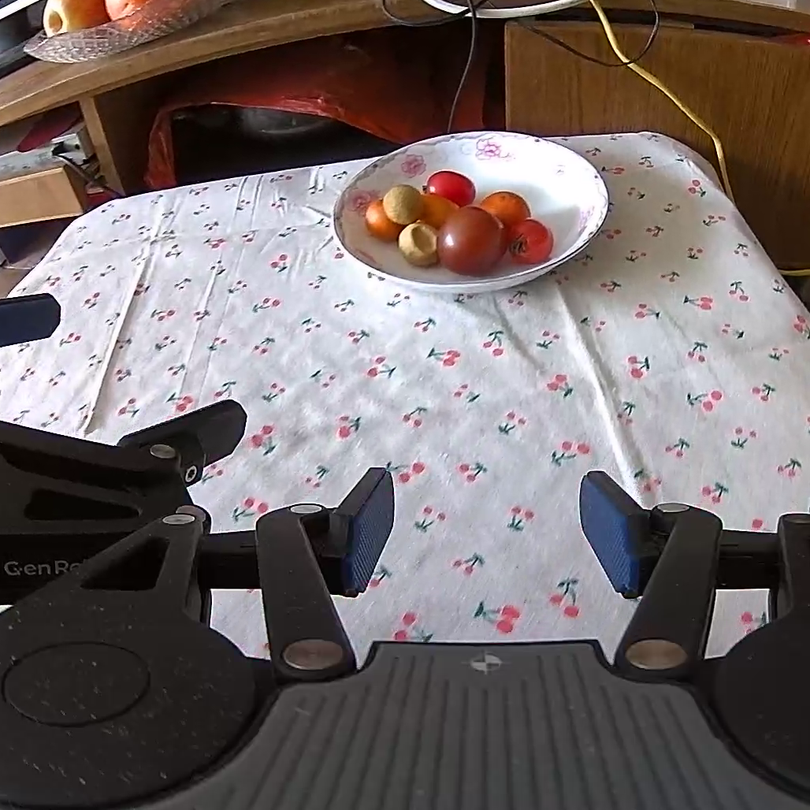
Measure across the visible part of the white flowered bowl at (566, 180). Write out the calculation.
Actual size ≈ 17.6 cm
Edge pixels: (334, 232), (607, 193)
Apparent size = sqrt((607 - 334)^2 + (232 - 193)^2) = 276 px
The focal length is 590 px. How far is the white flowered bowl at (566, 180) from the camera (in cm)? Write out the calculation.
Depth = focal length * actual size / apparent size = 590 * 17.6 / 276 = 37.6 cm
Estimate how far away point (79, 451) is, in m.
0.117
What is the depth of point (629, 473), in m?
0.259
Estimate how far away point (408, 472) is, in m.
0.270
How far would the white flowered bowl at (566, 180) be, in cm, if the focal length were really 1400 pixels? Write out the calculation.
Depth = focal length * actual size / apparent size = 1400 * 17.6 / 276 = 89.3 cm
